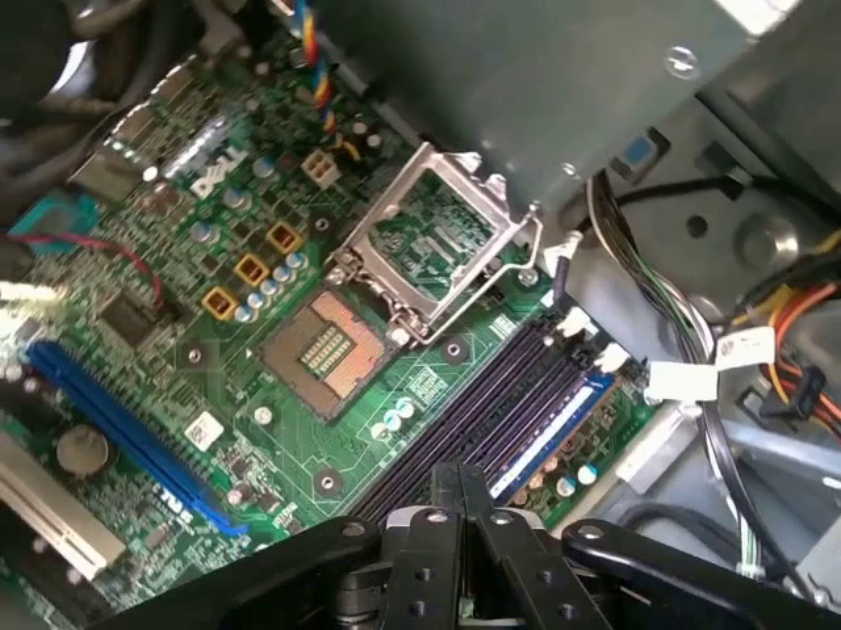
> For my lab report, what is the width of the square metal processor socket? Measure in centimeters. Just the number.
4.1
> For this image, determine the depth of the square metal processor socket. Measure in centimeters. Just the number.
21.2
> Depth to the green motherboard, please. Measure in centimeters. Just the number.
20.7
